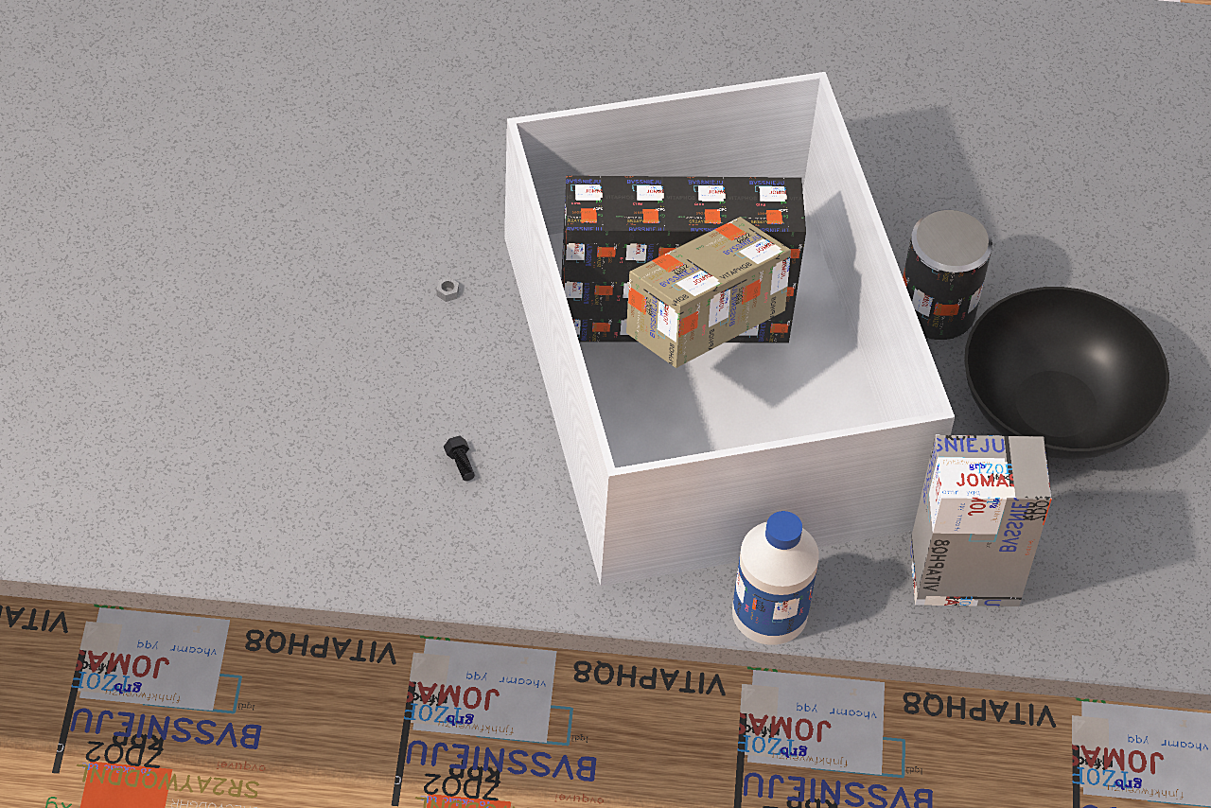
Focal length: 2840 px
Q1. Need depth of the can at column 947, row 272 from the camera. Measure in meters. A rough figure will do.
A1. 2.6

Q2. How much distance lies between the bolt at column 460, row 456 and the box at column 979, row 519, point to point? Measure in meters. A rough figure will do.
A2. 0.5

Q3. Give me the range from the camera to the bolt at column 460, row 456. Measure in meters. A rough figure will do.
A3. 2.5

